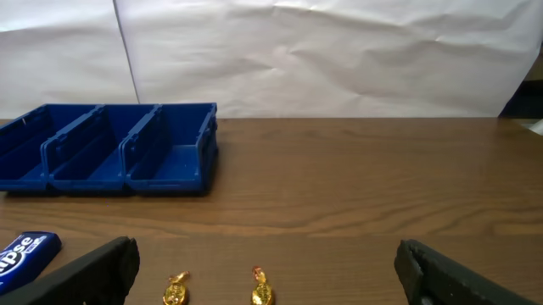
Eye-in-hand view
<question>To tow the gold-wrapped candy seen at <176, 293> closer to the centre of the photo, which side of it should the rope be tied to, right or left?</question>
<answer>right</answer>
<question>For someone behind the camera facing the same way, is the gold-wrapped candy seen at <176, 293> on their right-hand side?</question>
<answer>no</answer>
